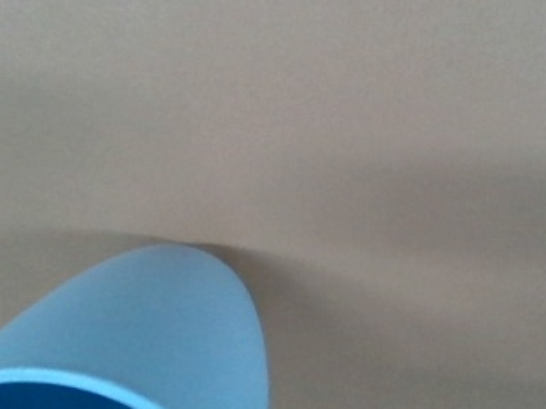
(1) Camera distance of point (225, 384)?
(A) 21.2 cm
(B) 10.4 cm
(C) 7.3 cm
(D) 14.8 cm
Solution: (D)
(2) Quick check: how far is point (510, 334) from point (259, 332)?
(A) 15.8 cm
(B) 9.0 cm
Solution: (B)
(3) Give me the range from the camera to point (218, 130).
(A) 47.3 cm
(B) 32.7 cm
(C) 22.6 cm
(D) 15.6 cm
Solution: (C)
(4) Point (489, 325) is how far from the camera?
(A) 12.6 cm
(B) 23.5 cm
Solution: (B)
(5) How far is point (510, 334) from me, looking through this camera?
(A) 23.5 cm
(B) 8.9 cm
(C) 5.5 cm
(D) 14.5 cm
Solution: (A)
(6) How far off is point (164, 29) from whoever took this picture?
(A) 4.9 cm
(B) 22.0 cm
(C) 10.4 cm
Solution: (B)
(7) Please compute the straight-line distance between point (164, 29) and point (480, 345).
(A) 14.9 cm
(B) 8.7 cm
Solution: (A)
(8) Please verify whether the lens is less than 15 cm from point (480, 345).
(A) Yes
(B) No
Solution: (B)
